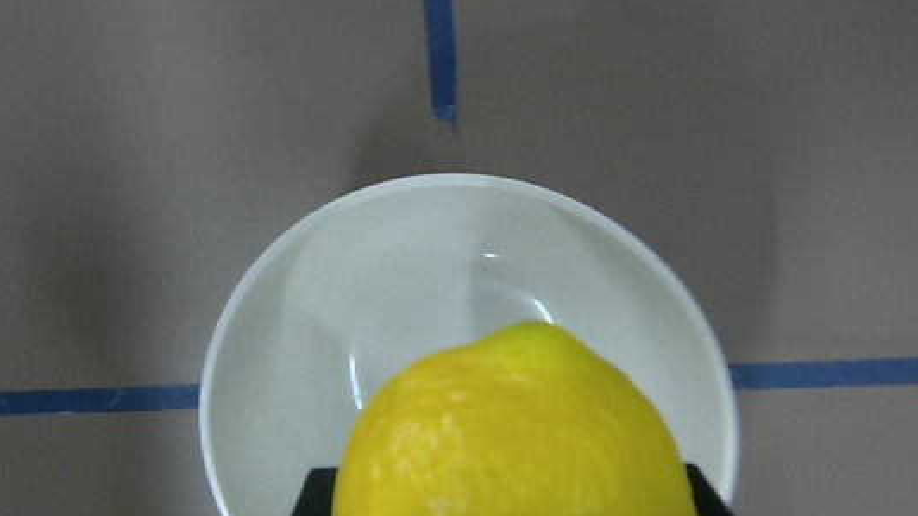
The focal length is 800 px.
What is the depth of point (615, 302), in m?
0.268
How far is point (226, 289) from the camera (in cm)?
30.2
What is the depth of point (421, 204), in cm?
26.7
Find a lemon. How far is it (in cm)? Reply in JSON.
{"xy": [513, 492], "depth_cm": 12.6}
